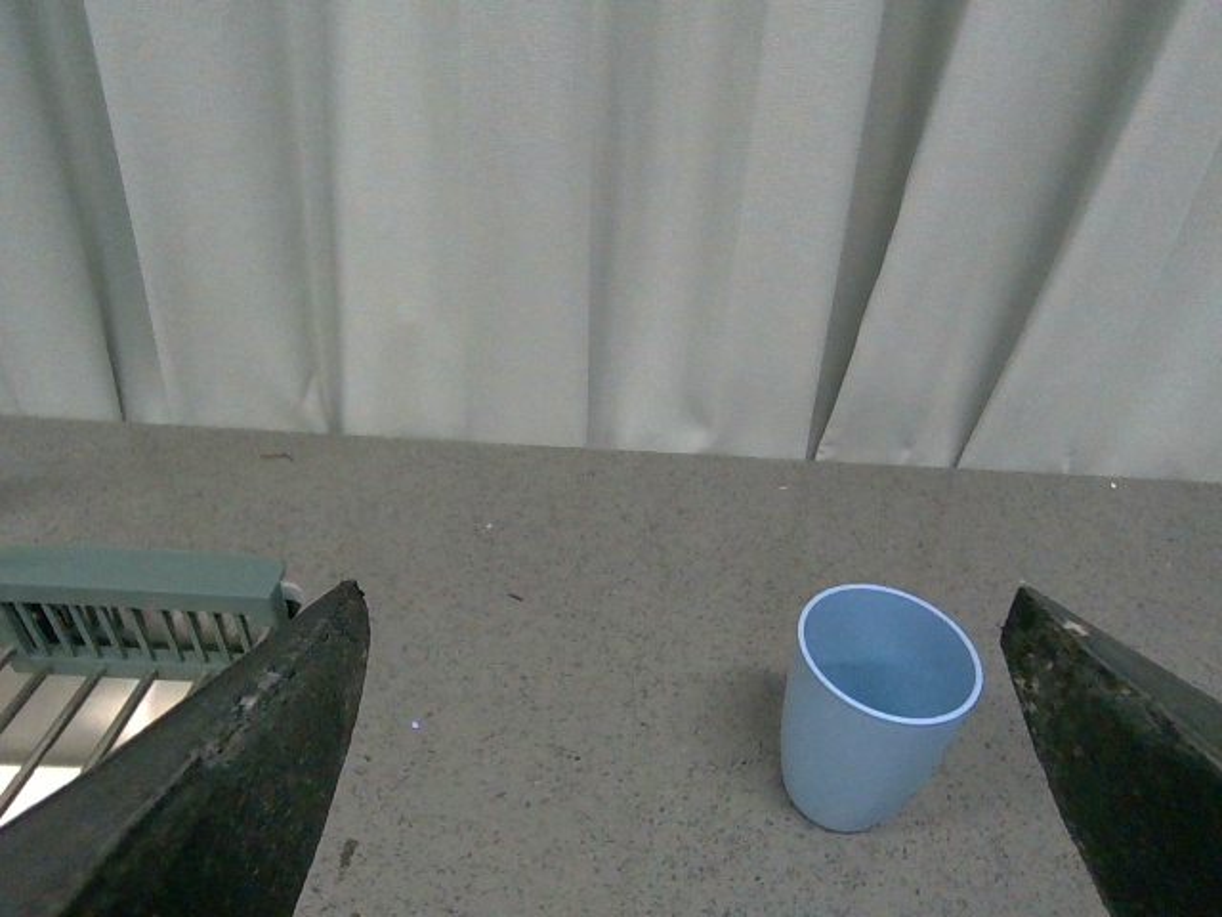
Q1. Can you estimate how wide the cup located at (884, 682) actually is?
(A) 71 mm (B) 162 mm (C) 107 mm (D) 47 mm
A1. (A) 71 mm

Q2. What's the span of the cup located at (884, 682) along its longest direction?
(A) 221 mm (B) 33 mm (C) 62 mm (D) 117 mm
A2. (D) 117 mm

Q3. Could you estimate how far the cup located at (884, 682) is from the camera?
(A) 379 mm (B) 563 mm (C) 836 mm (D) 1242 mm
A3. (A) 379 mm

